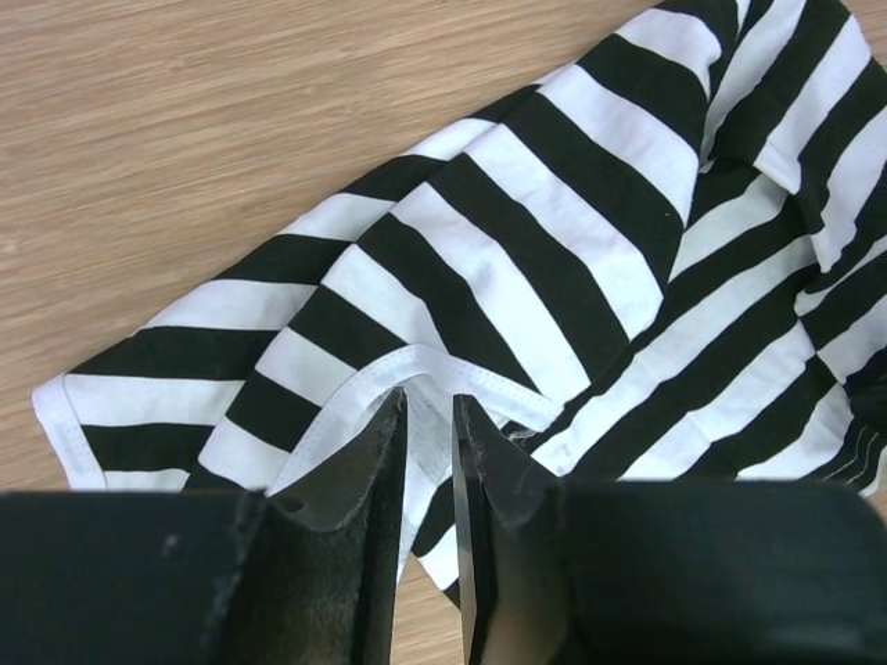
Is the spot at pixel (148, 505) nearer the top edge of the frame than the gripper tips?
Nope
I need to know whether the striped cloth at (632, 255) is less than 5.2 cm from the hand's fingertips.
Nope
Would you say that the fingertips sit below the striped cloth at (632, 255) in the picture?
Yep
